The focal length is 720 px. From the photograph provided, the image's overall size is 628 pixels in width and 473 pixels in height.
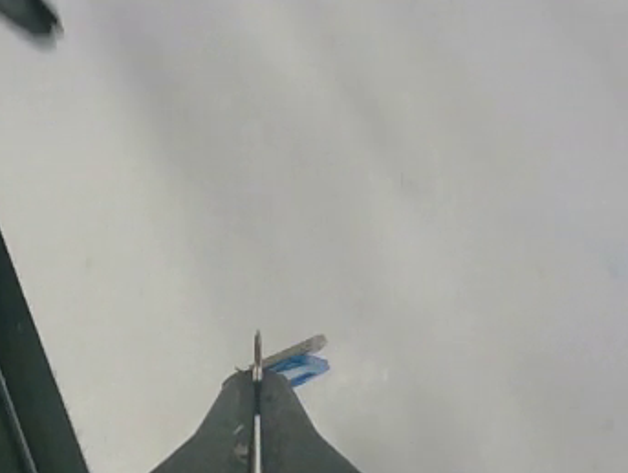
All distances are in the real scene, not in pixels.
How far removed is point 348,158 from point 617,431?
20.2 centimetres

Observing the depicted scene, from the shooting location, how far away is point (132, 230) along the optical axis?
0.416m

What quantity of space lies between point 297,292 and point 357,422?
0.256ft

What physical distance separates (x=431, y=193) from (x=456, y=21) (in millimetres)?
107

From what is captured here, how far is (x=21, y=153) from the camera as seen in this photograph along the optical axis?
0.438 metres

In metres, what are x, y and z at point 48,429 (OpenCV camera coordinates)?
(-0.150, 0.109, 0.384)

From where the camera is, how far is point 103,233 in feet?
1.369

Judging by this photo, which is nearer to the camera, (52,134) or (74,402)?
(74,402)

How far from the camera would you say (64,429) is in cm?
38.4

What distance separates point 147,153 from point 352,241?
135 millimetres

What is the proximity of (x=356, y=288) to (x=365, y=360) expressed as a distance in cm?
4.0

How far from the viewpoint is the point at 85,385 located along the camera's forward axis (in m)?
0.391

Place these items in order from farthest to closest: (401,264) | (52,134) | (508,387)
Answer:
1. (52,134)
2. (401,264)
3. (508,387)

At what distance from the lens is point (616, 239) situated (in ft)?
1.276

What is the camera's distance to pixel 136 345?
0.395m

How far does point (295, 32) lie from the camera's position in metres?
0.444

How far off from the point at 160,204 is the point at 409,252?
147 millimetres

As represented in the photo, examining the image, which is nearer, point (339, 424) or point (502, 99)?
point (339, 424)

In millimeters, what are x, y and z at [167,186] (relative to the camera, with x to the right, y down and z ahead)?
(-87, -29, 422)

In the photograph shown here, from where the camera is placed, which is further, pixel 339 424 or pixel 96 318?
pixel 96 318

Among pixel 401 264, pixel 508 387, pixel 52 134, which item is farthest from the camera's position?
pixel 52 134

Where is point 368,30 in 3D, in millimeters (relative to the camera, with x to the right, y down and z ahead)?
(32, -121, 440)

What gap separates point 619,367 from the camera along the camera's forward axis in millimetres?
369
